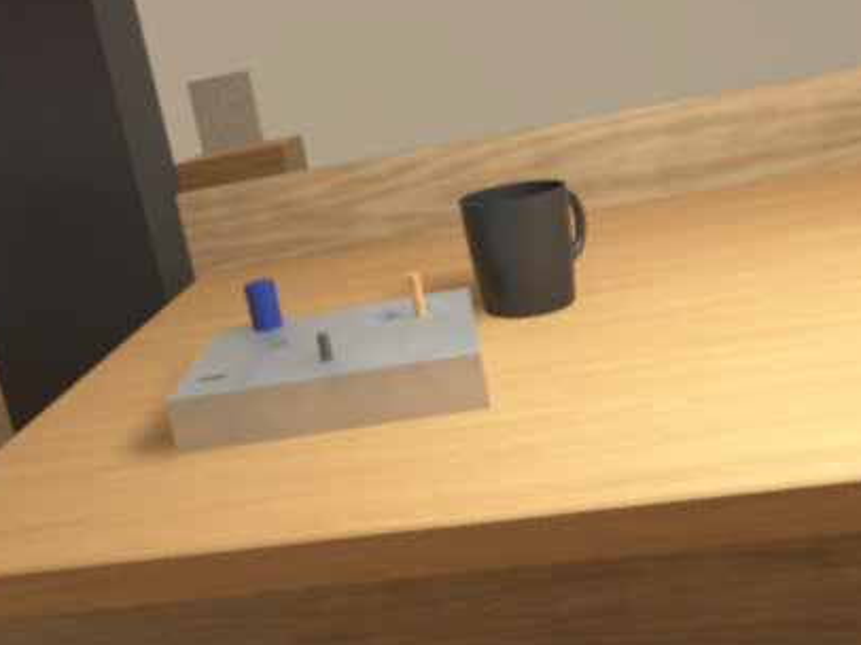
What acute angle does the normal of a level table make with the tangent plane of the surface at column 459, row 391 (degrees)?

0°

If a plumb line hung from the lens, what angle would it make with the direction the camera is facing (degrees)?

73°

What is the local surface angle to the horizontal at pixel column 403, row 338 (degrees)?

0°

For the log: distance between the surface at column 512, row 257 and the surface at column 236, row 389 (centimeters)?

26.2 centimetres

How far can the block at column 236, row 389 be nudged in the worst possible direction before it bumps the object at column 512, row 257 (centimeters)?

3.2 centimetres

